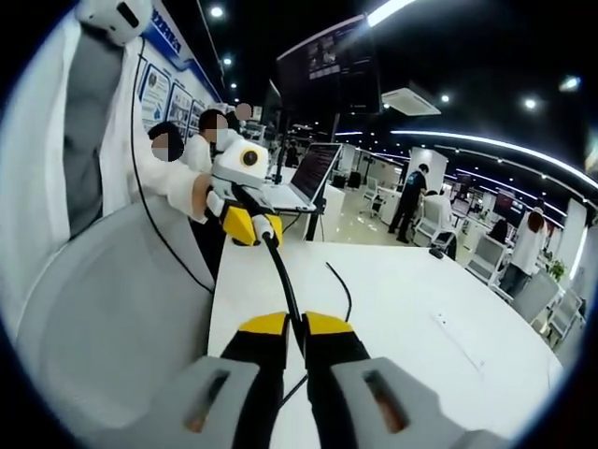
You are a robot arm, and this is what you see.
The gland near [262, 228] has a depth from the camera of 0.196 meters.
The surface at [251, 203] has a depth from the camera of 0.235 meters.
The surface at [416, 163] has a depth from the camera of 4.989 meters.
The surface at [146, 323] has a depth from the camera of 0.193 meters.
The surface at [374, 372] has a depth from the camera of 0.051 meters.
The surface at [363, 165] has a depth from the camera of 5.380 meters.
